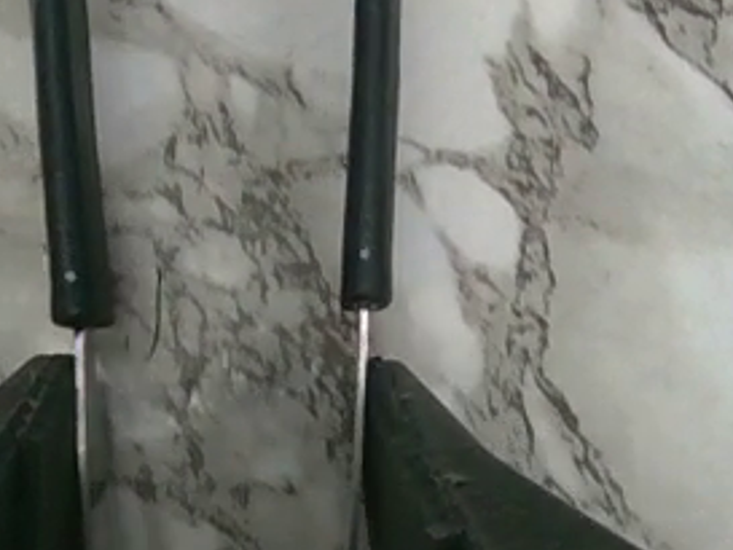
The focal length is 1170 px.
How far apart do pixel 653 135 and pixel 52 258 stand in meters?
0.085

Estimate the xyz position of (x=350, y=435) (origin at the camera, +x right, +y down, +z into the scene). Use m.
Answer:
(-0.003, 0.021, 0.155)

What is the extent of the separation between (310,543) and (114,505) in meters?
0.026

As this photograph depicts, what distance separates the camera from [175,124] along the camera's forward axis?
0.159 metres

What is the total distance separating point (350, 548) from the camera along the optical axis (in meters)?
0.153

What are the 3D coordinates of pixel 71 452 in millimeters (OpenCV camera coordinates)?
(-34, 20, 131)

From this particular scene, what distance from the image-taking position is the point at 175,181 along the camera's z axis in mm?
158

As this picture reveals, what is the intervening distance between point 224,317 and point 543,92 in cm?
5.5

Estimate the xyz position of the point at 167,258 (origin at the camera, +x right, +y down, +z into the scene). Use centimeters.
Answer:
(-2.7, -0.2, 15.6)

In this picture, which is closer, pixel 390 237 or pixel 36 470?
pixel 36 470

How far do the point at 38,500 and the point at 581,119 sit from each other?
0.094 metres

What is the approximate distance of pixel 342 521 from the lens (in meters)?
0.153

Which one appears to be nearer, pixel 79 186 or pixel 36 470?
pixel 36 470

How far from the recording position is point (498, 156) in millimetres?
163

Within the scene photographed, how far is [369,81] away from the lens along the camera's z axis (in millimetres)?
159

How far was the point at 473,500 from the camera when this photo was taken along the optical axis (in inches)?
3.79

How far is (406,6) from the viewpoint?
166 mm

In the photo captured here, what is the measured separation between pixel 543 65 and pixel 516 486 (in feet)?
0.267

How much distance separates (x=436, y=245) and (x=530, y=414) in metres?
0.026

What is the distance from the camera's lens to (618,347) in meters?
0.161
